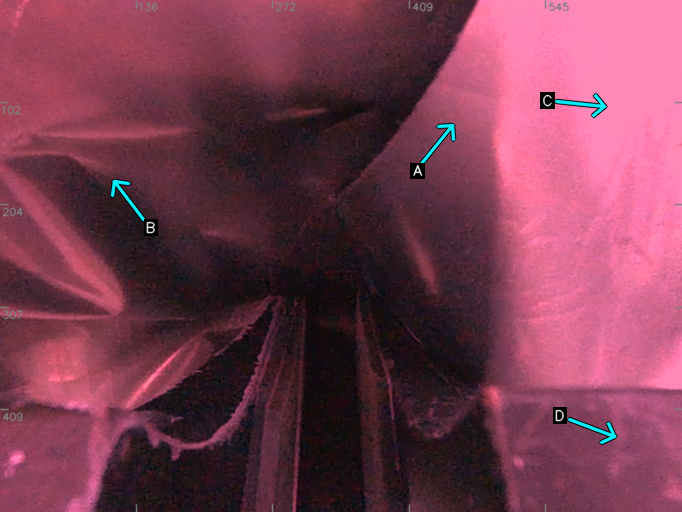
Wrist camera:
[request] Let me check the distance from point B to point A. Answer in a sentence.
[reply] In the real scene, point B and point A are separated by 8.1 cm, point to point.
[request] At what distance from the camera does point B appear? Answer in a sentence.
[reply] Along the camera's viewing axis, point B is 14.2 cm out.
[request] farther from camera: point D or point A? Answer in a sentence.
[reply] Measured from the camera, the farther of point D and point A is point A.
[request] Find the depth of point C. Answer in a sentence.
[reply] From where the picture was taken, point C is about 15.5 cm away.
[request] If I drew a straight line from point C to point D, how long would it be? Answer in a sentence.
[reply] The straight-line distance between point C and point D is 14.1 cm.
